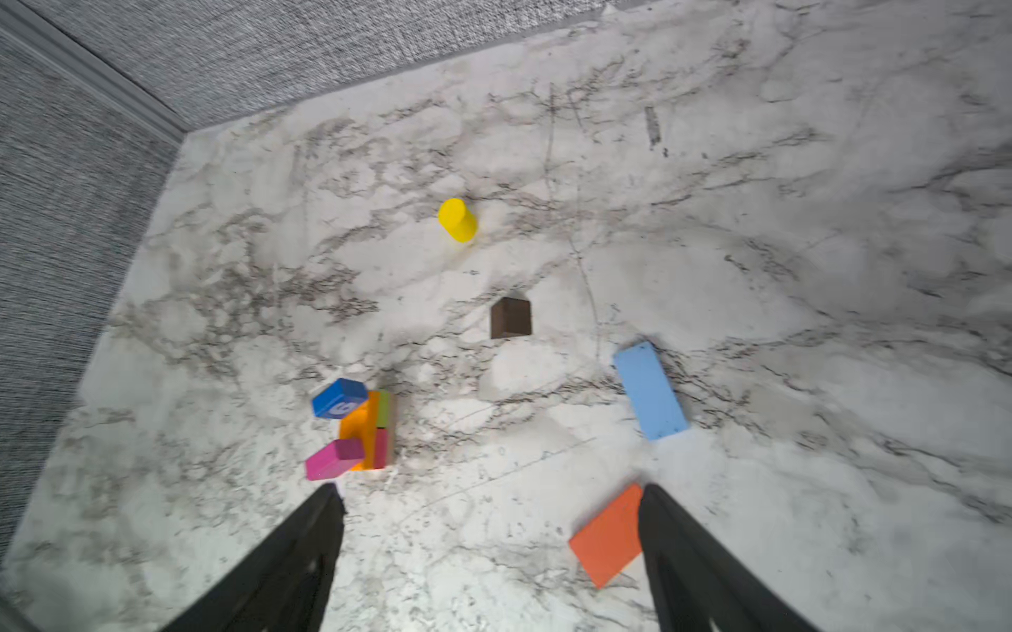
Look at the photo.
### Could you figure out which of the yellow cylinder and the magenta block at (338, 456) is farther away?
The yellow cylinder.

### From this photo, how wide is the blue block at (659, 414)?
0.028 m.

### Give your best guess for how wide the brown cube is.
0.034 m.

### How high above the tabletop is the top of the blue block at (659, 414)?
0.015 m.

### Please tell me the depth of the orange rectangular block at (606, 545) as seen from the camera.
0.228 m.

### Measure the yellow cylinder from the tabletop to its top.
0.030 m.

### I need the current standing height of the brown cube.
0.019 m.

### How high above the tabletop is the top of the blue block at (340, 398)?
0.075 m.

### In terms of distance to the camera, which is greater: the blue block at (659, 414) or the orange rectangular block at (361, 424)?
The orange rectangular block.

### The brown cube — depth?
0.299 m.

